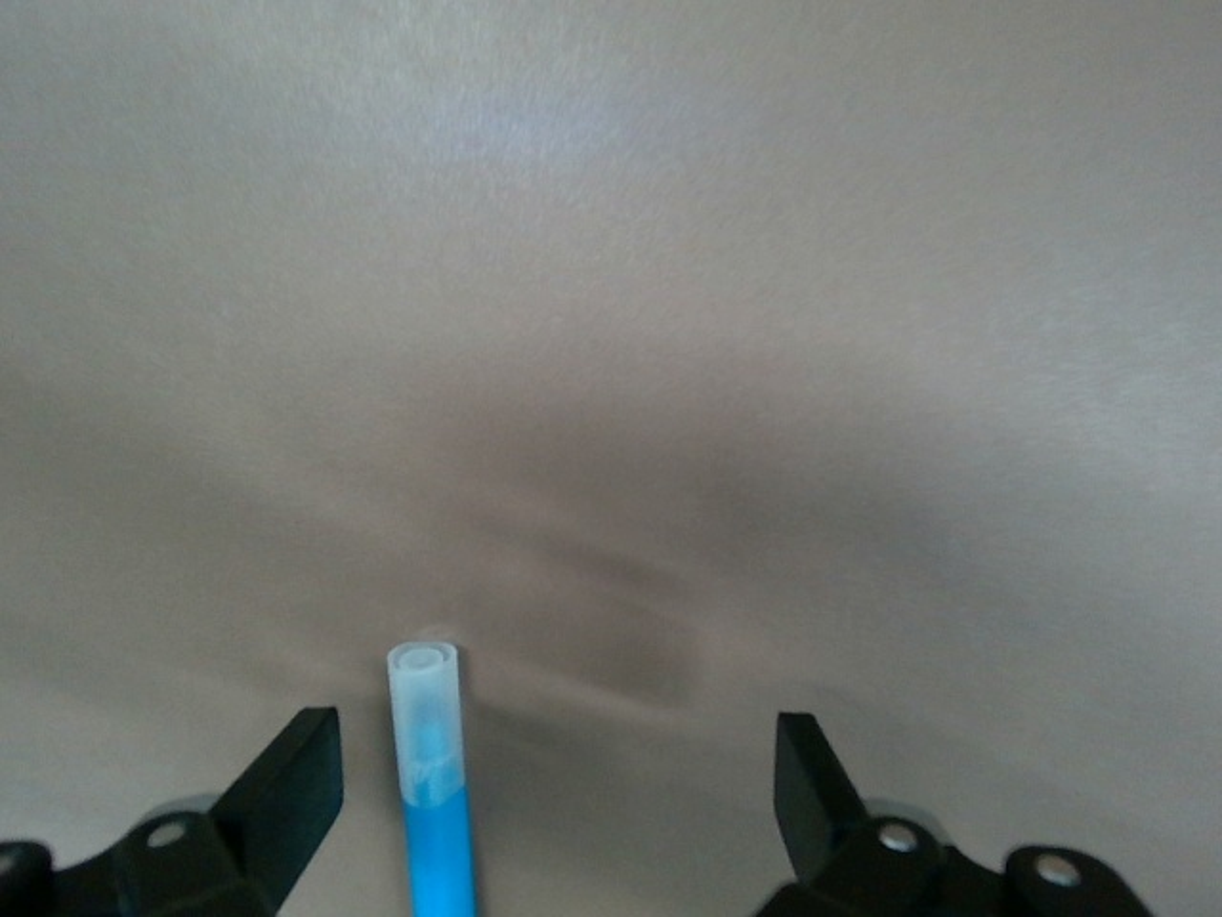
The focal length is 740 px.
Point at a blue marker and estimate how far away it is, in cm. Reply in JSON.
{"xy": [434, 784], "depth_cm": 17.3}
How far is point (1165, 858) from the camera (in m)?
0.185
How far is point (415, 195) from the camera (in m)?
0.149
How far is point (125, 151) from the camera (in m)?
0.147
